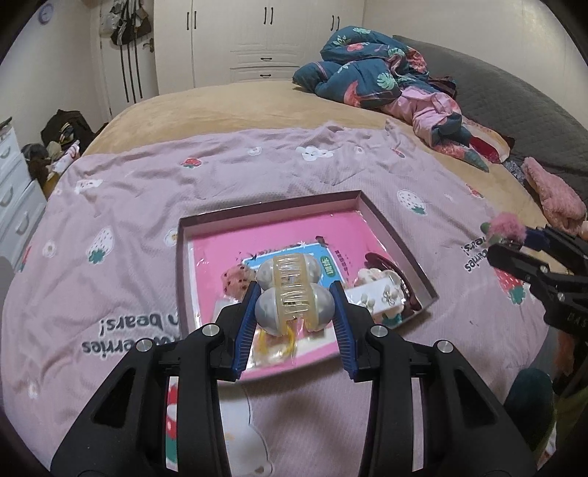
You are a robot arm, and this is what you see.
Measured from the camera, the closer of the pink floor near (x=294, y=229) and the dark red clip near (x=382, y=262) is the dark red clip.
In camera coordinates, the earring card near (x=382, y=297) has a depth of 24 cm.
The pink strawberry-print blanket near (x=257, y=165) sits 45 cm from the camera.
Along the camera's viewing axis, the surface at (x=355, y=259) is 32 cm out.
